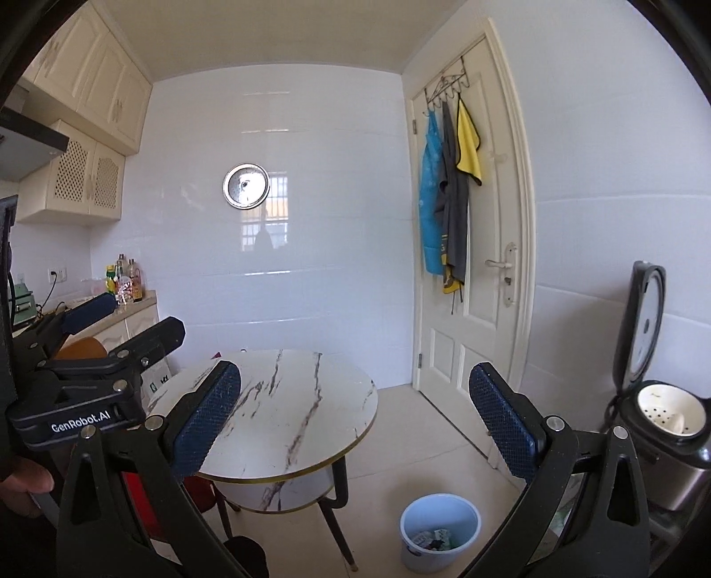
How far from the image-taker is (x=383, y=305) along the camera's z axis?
1.737m

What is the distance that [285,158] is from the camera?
1.471 metres

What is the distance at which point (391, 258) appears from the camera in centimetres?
171.4

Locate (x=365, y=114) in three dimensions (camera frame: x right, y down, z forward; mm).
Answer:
(80, -1131, 1553)

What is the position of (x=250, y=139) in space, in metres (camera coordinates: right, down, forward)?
(-0.616, -0.888, 1.399)

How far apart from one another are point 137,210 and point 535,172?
80.13 inches

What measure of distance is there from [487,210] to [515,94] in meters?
0.507

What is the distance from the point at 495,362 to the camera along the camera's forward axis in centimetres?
102.3

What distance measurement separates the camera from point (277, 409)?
511 mm

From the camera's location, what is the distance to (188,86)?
4.005ft

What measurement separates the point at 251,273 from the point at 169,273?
1.719ft

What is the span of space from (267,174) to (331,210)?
43.7 cm

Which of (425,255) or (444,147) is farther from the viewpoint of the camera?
(425,255)

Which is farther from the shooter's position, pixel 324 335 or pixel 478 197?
pixel 324 335

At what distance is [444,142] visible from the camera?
1.154 metres

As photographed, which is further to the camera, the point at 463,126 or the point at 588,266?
the point at 463,126

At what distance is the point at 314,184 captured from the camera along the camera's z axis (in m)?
1.535

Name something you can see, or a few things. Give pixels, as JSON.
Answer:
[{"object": "open cooker", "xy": [666, 414]}]
